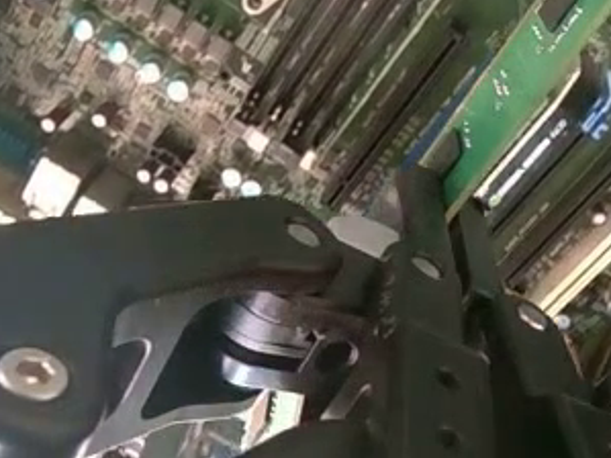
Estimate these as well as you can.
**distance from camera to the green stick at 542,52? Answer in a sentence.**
Along the camera's viewing axis, the green stick at 542,52 is 15.5 centimetres out.

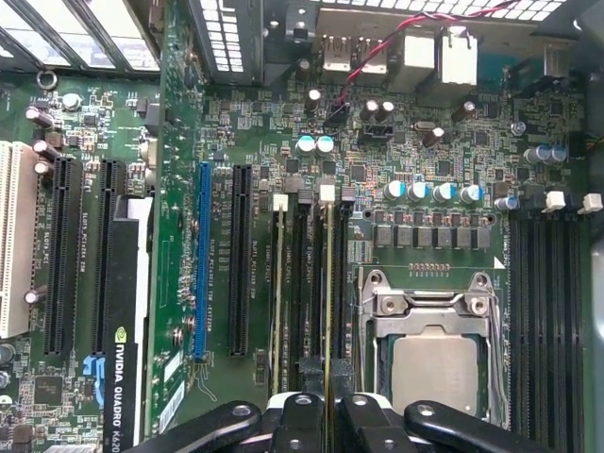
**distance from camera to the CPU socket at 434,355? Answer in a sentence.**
Along the camera's viewing axis, the CPU socket at 434,355 is 18.2 centimetres out.

